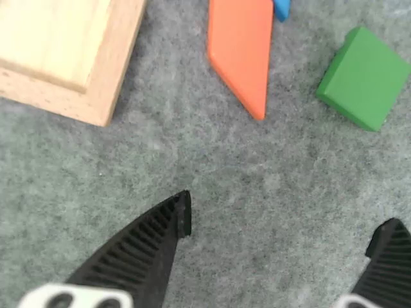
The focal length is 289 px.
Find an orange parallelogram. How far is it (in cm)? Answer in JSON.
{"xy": [243, 45], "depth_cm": 11.9}
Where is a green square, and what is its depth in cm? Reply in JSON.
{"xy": [366, 77], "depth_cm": 13.3}
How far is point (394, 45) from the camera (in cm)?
14.6
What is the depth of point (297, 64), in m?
0.135
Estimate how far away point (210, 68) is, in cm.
12.5
